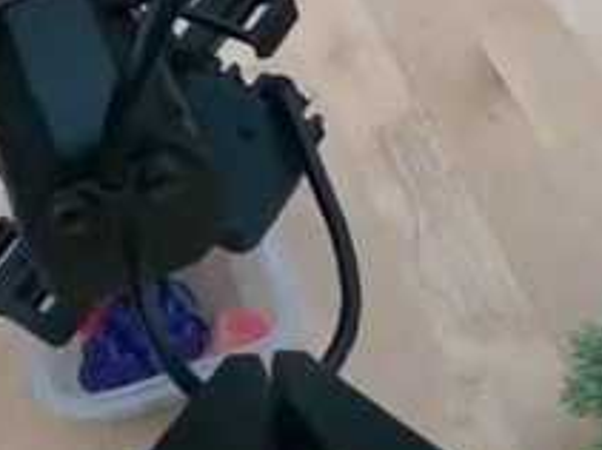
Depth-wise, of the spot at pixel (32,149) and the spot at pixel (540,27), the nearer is the spot at pixel (32,149).
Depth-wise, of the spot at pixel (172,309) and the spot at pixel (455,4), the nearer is the spot at pixel (172,309).
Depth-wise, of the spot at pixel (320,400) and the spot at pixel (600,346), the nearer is the spot at pixel (320,400).
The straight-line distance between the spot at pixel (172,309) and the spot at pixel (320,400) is 13 inches.
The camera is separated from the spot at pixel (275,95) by 13 inches.
